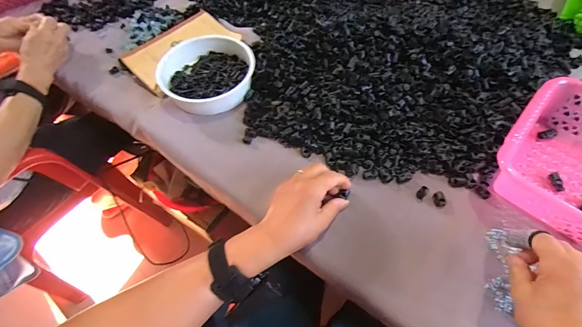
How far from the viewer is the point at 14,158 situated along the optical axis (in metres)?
0.48

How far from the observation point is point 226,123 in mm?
483

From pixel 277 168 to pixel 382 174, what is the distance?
6.10 inches

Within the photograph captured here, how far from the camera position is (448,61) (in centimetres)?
48.3

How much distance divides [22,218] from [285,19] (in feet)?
2.20

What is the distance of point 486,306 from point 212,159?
0.41 m

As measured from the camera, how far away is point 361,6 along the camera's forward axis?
0.60 meters

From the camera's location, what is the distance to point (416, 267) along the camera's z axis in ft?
1.22

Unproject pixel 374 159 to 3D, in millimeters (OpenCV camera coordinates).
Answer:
(125, -7, 432)

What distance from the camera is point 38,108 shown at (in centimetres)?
51.5

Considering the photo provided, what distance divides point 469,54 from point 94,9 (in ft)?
2.56

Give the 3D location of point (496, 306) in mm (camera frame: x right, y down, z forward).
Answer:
(239, 167, 337)

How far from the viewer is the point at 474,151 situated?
16.49 inches

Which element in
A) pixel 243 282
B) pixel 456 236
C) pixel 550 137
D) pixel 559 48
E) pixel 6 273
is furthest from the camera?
pixel 6 273

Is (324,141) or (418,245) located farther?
(324,141)

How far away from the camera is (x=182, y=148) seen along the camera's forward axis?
468 millimetres

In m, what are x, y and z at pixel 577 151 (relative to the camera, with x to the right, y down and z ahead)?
(0.430, -0.019, 0.434)

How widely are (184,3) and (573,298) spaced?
81.1 centimetres

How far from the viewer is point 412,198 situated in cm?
41.1

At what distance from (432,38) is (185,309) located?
21.30 inches

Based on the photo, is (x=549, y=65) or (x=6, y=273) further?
(x=6, y=273)

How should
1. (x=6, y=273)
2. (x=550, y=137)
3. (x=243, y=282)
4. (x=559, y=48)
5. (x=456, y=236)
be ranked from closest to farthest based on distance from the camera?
1. (x=243, y=282)
2. (x=456, y=236)
3. (x=550, y=137)
4. (x=559, y=48)
5. (x=6, y=273)

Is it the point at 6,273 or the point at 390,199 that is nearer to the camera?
the point at 390,199
